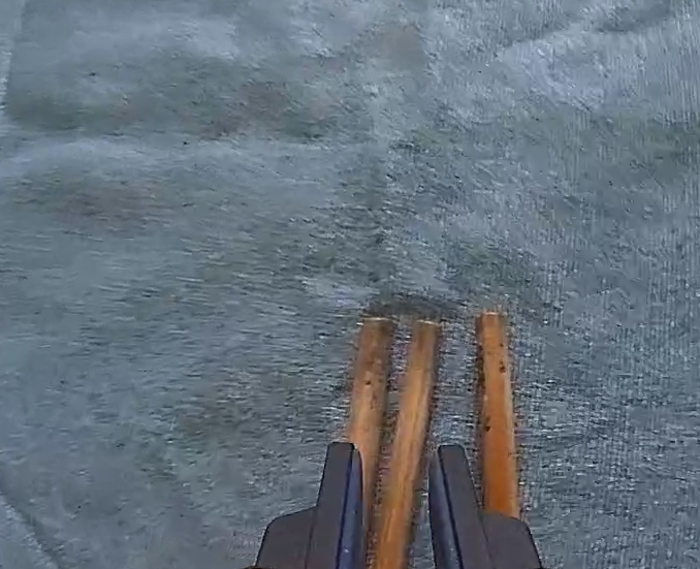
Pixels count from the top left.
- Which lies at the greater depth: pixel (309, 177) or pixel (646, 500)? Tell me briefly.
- Pixel (309, 177) is the more distant one.
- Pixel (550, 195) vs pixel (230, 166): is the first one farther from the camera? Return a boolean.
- false
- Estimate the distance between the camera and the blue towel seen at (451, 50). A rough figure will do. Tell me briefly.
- Maybe 174 millimetres.
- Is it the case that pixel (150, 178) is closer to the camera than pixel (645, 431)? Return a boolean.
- false
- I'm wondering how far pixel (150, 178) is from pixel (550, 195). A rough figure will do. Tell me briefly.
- Around 114 millimetres, point to point.
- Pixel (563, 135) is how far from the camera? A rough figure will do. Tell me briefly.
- Roughly 157 millimetres.
